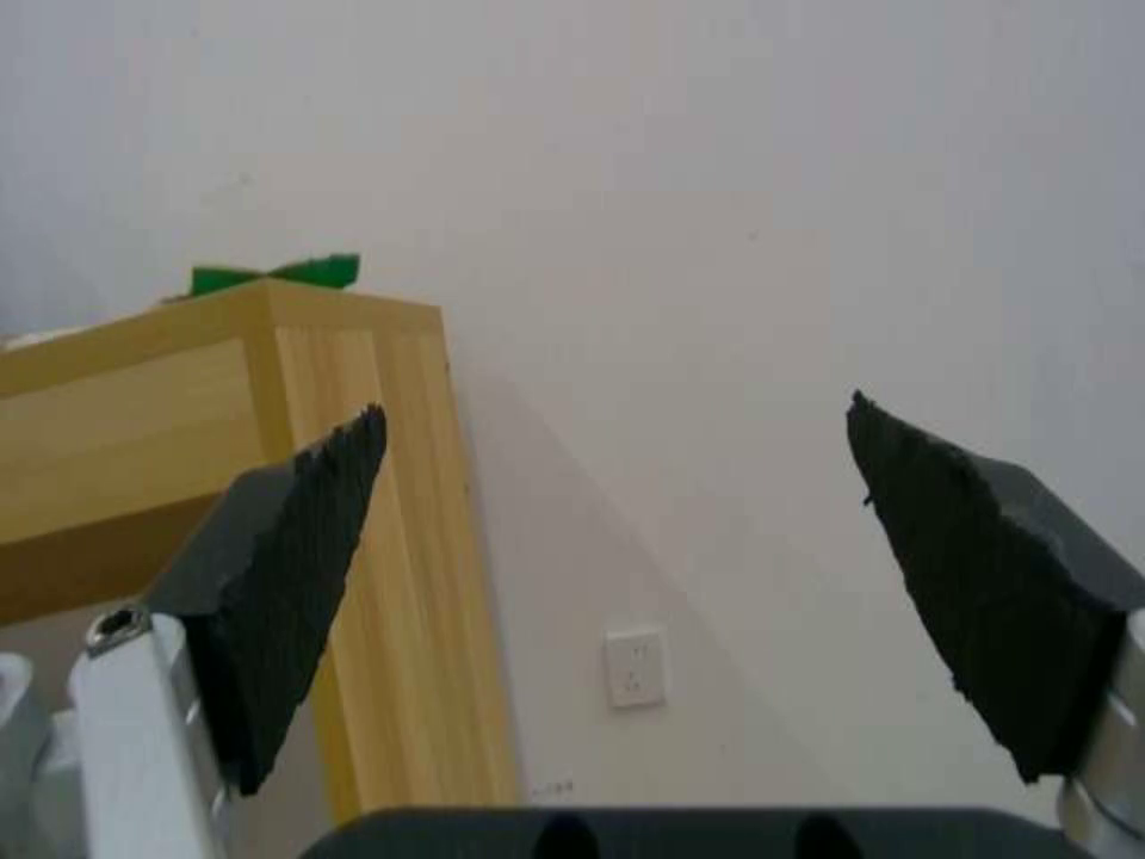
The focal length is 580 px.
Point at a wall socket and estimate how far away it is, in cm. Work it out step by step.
Pixel: (633, 652)
Opposite edges: (607, 670), (666, 665)
Size in the image = sqrt((666 - 607)^2 + (670 - 665)^2) = 59 px
True size ≈ 8.8 cm
Distance from the camera = focal length * true size / size in the image = 580 * 8.8 / 59 = 86.5 cm
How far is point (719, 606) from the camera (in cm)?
84.6
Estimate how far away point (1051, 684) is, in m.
0.077
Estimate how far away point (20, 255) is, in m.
0.891
